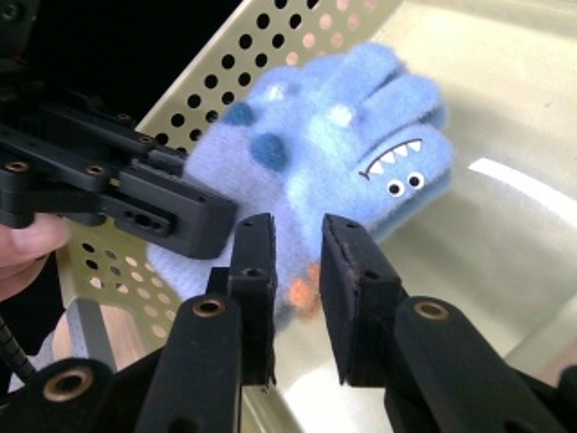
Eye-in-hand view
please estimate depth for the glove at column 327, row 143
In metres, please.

0.138

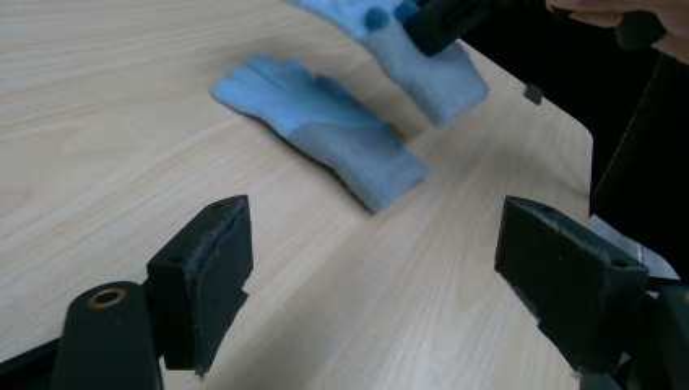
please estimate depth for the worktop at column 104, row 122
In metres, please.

0.164

